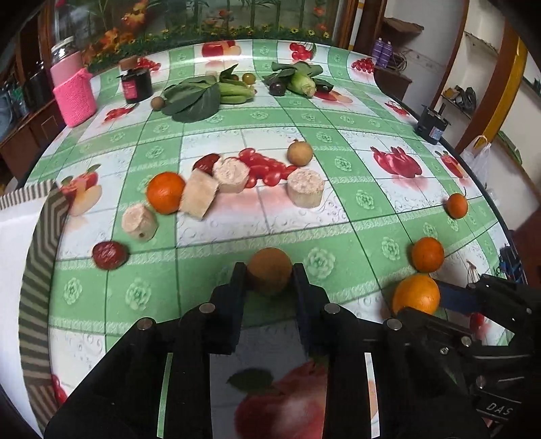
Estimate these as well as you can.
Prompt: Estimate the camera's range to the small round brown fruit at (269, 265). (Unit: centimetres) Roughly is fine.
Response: 11 centimetres or so.

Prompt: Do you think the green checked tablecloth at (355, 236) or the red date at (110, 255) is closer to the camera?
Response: The red date, it seems.

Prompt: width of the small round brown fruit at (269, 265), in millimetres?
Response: About 25 millimetres across.

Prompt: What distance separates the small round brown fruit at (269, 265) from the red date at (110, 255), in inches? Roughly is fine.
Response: About 4 inches.

